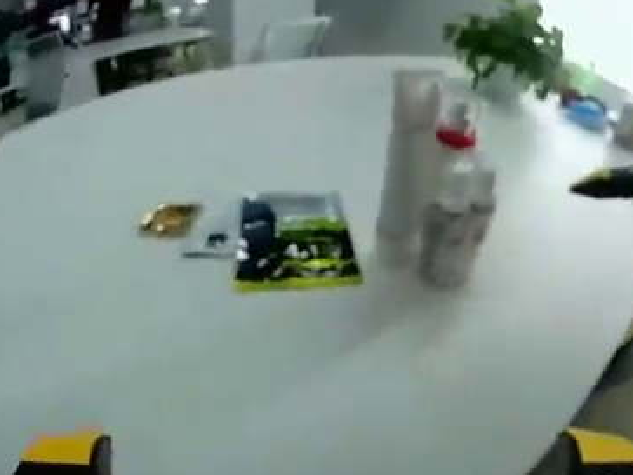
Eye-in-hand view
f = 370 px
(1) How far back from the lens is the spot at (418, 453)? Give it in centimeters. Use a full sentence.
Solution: The spot at (418, 453) lies at roughly 21.3 cm from the camera.
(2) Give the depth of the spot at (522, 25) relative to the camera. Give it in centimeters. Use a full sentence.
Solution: Relative to the camera, the spot at (522, 25) sits at a depth of 78.1 cm.
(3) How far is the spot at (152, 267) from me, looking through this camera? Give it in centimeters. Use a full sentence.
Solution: The camera sees the spot at (152, 267) at a depth of 35.2 cm.
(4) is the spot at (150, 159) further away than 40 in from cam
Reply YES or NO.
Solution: NO
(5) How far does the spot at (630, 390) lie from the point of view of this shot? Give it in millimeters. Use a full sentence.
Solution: The distance from the camera to the spot at (630, 390) is 237 mm.
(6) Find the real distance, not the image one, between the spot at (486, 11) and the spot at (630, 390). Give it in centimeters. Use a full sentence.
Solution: As the crow flies, the spot at (486, 11) to the spot at (630, 390) is 277.0 cm.
